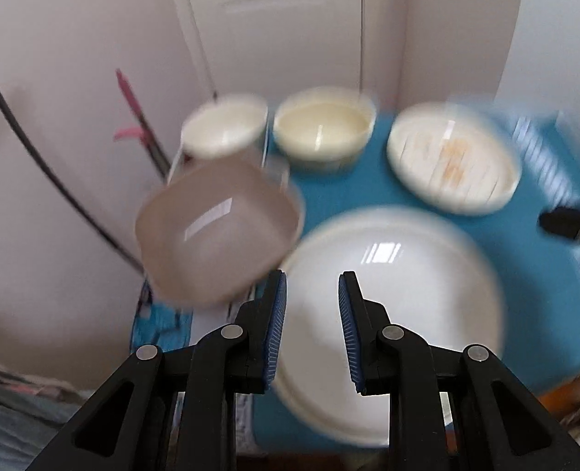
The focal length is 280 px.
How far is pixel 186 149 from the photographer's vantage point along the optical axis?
0.33 m

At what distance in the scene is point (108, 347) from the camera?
26.69 inches

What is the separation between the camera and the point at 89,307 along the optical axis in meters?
0.62

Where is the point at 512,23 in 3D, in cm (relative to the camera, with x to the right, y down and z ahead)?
(41.2, -39.0, 28.2)

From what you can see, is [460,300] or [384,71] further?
[384,71]

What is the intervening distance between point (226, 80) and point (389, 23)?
840mm

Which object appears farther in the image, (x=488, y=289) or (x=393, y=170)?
(x=393, y=170)

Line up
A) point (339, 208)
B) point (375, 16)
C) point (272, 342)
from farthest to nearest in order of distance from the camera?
point (375, 16) → point (339, 208) → point (272, 342)

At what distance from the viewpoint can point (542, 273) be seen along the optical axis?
0.23m

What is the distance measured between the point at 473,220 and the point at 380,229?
0.14 m

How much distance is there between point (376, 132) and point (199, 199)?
0.25 meters

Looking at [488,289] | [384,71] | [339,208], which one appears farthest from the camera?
[384,71]

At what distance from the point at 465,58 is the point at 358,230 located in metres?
0.62

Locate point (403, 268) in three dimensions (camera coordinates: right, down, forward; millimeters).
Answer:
(105, 33, 247)

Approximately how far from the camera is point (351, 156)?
0.29 metres

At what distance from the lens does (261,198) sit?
29.5cm

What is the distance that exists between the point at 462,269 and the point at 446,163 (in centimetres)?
15.8

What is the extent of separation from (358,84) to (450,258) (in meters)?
1.25

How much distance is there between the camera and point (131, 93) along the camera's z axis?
449 mm

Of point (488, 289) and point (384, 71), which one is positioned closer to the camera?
point (488, 289)

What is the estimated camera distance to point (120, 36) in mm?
629

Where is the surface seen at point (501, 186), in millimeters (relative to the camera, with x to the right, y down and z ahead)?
(261, -56, 274)

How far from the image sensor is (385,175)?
32.3cm
